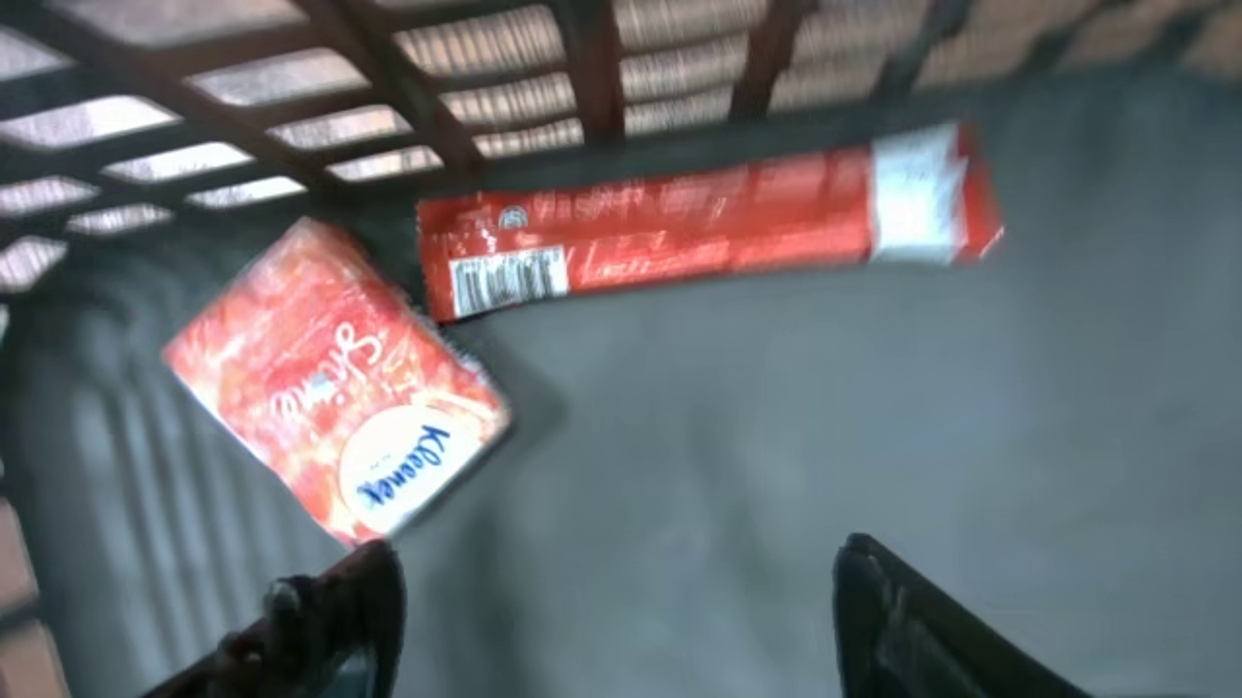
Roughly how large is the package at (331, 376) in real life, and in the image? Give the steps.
Actual size ≈ 7.3 cm
Endpoints: (237, 280), (442, 489)
Size in the image = sqrt((442 - 237)^2 + (489 - 280)^2) = 293 px
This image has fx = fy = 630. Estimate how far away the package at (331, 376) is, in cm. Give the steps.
Depth = focal length * actual size / size in the image = 630 * 7.3 / 293 = 15.7 cm
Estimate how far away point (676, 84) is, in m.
0.133
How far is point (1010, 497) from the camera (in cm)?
18.4
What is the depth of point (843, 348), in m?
0.181
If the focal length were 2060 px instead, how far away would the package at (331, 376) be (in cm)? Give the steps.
Depth = focal length * actual size / size in the image = 2060 * 7.3 / 293 = 51.3 cm
